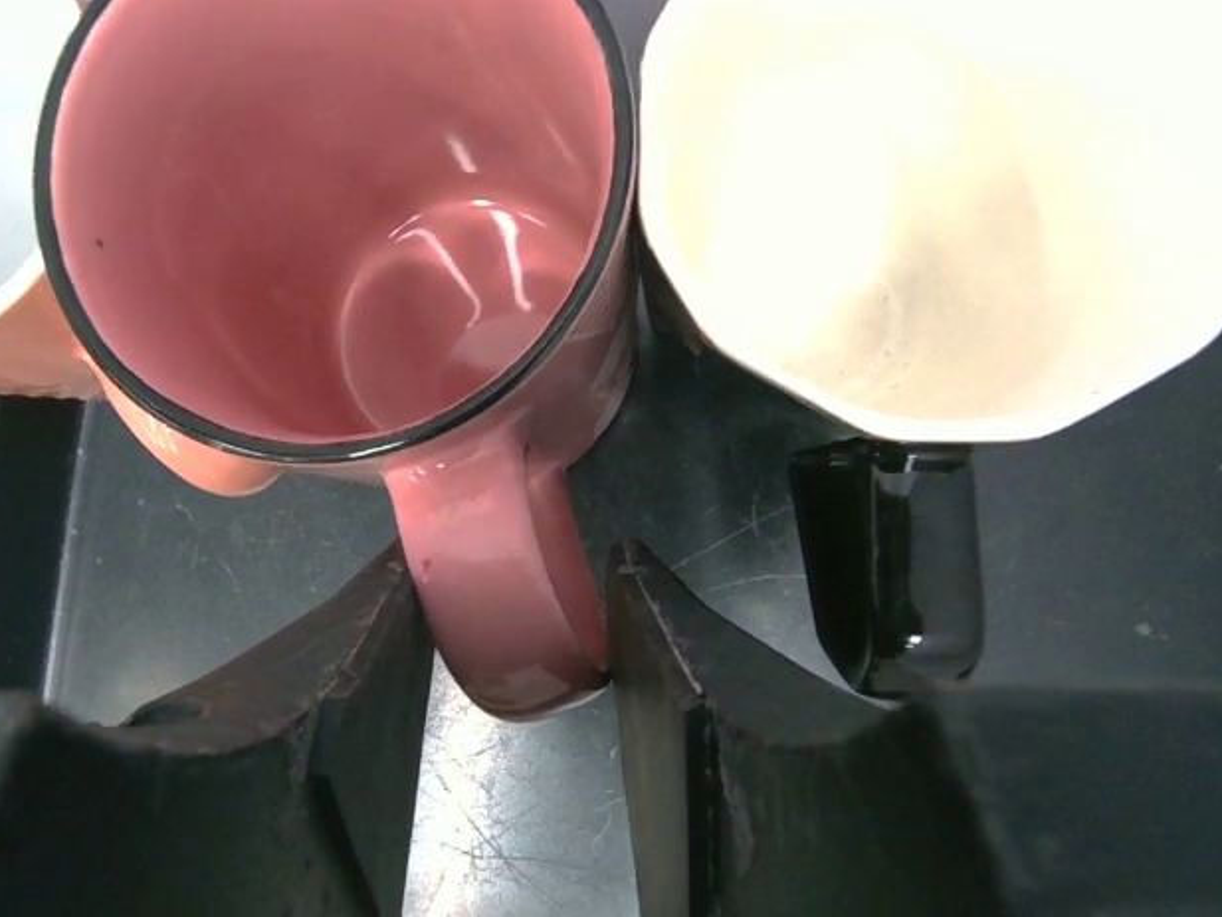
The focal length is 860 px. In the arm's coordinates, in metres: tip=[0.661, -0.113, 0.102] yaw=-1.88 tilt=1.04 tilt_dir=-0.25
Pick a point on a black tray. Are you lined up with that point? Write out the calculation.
Black tray: at (1094, 561)
Where the gripper would land, going straight down: (518, 556)
Gap right in the image ≈ 0.134 m
Gap up in the image ≈ 0.001 m
Image right, in the arm's axes = (cos(yaw), sin(yaw)) = (cos(-1.88), sin(-1.88)) = (-0.304, -0.953)
Image up, in the arm's axes = (-sin(yaw), cos(yaw)) = (0.953, -0.304)
Move = gap right * image right + gap up * image up = 0.134 * (-0.304, -0.953) + 0.001 * (0.953, -0.304) = (-0.040, -0.128) m
Goal = tip + move = (0.661, -0.113) + (-0.040, -0.128) = (0.621, -0.241) m
Length of the move = sqrt((-0.040)^2 + (-0.128)^2) = 0.134 m
Lined up (within 0.02 m)? 0.134 >= 0.02, so no
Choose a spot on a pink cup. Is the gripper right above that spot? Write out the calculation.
Pink cup: at (321, 204)
Where the gripper would land, going straight down: (518, 556)
Gap right in the image ≈ -0.038 m
Gap up in the image ≈ 0.067 m
Image right, in the arm's axes = (cos(yaw), sin(yaw)) = (cos(-1.88), sin(-1.88)) = (-0.304, -0.953)
Image up, in the arm's axes = (-sin(yaw), cos(yaw)) = (0.953, -0.304)
Move = gap right * image right + gap up * image up = -0.038 * (-0.304, -0.953) + 0.067 * (0.953, -0.304) = (0.075, 0.016) m
Goal = tip + move = (0.661, -0.113) + (0.075, 0.016) = (0.736, -0.097) m
Length of the move = sqrt(0.075^2 + 0.016^2) = 0.077 m
Lined up (within 0.02 m)? 0.077 >= 0.02, so no
